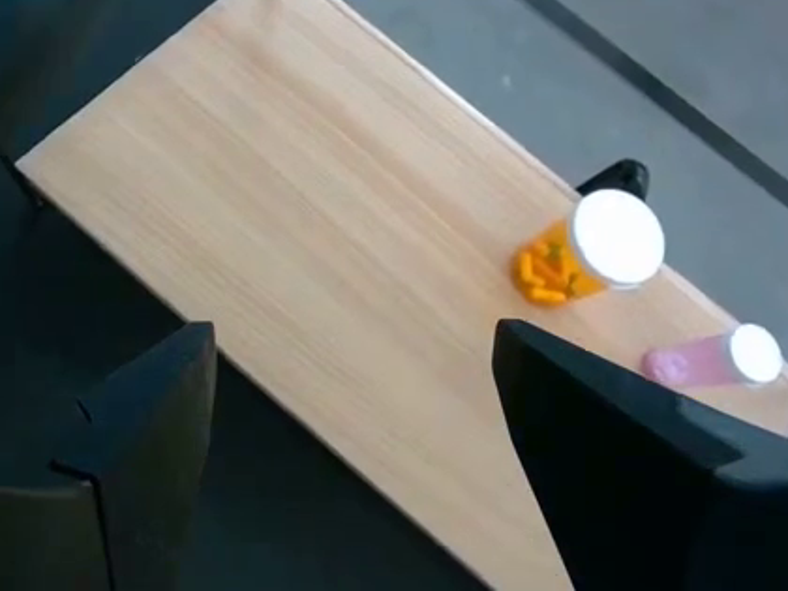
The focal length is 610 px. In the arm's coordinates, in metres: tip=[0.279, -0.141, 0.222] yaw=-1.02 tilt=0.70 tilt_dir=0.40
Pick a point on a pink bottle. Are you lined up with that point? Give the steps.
Pink bottle: at (734, 357)
Spot straight below the gripper: (274, 428)
Offset right in the picture ≈ 0.201 m
Offset up in the picture ≈ 0.028 m
Picture right, in the arm's axes = (cos(yaw), sin(yaw)) = (cos(-1.02), sin(-1.02)) = (0.523, -0.852)
Picture up, in the arm's axes = (-sin(yaw), cos(yaw)) = (0.852, 0.523)
Move = offset right * picture right + offset up * picture up = 0.201 * (0.523, -0.852) + 0.028 * (0.852, 0.523) = (0.129, -0.157) m
Target = tip + move = (0.279, -0.141) + (0.129, -0.157) = (0.408, -0.298) m
Distance to move = sqrt(0.129^2 + (-0.157)^2) = 0.203 m
Lined up (within 0.02 m)? 0.203 >= 0.02, so no
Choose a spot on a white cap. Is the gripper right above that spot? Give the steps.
White cap: at (618, 237)
Spot straight below the gripper: (274, 428)
Offset right in the picture ≈ 0.144 m
Offset up in the picture ≈ 0.078 m
Picture right, in the arm's axes = (cos(yaw), sin(yaw)) = (cos(-1.02), sin(-1.02)) = (0.523, -0.852)
Picture up, in the arm's axes = (-sin(yaw), cos(yaw)) = (0.852, 0.523)
Move = offset right * picture right + offset up * picture up = 0.144 * (0.523, -0.852) + 0.078 * (0.852, 0.523) = (0.142, -0.082) m
Target = tip + move = (0.279, -0.141) + (0.142, -0.082) = (0.421, -0.223) m
Distance to move = sqrt(0.142^2 + (-0.082)^2) = 0.164 m
Lined up (within 0.02 m)? 0.164 >= 0.02, so no
